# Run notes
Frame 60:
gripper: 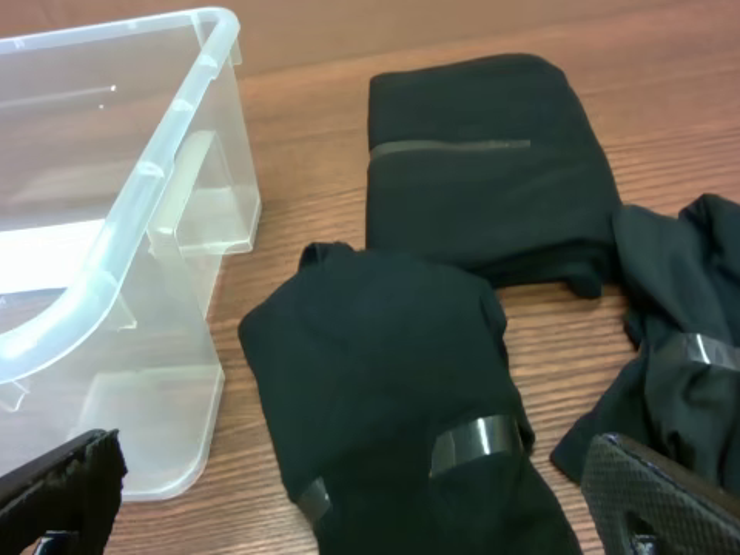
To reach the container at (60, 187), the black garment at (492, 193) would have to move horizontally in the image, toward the left.
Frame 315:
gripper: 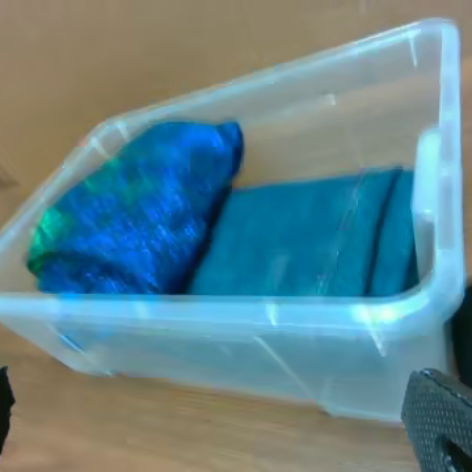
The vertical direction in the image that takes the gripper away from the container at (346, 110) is down.
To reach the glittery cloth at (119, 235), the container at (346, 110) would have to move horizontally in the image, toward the left.
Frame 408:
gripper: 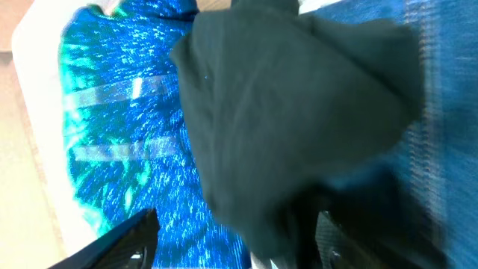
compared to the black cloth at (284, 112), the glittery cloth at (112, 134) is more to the left in this shot.
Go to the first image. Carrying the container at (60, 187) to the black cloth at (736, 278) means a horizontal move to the right in the frame.
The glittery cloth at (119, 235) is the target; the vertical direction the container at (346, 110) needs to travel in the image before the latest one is down.
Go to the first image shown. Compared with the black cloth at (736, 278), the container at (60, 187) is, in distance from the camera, farther.
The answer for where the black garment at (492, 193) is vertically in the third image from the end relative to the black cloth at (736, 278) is up.
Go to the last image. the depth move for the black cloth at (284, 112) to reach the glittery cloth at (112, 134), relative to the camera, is farther
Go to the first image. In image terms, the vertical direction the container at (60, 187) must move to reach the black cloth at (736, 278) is down.
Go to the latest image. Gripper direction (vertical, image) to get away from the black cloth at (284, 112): down.
